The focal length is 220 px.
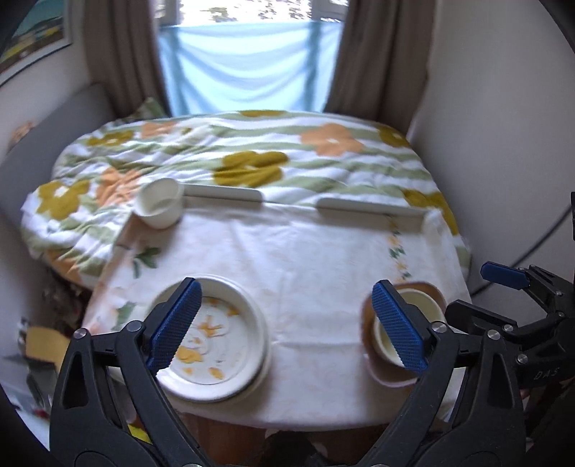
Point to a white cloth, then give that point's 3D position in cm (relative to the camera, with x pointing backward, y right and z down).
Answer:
[306,259], at (-37.7, 3.1, 6.5)

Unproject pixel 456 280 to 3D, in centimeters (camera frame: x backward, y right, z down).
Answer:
(-29.5, 29.7, 10.5)

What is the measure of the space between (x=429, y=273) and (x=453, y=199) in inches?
28.19

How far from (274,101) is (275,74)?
19.8 centimetres

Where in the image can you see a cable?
[539, 244]

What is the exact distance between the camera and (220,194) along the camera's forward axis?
1.475 ft

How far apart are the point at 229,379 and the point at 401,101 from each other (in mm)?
1487

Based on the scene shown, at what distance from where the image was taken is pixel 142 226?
400 millimetres

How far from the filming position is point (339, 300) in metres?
0.33

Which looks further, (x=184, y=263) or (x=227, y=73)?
(x=227, y=73)

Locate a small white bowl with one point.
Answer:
[160, 203]

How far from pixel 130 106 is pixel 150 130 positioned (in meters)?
0.47

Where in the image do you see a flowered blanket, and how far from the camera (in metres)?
(252, 155), 0.874 metres

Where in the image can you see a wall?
(503, 144)

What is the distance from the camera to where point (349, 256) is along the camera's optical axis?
38.2cm

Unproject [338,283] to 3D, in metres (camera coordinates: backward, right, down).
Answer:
(-0.347, 0.082, 0.102)

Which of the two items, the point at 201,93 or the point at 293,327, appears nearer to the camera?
the point at 293,327

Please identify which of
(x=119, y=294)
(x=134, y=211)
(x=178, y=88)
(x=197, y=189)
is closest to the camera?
(x=119, y=294)

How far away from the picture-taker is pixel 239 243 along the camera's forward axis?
1.276ft

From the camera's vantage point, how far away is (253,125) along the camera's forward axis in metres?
1.05

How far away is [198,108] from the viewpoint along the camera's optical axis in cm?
134.1

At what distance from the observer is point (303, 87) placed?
4.181 feet
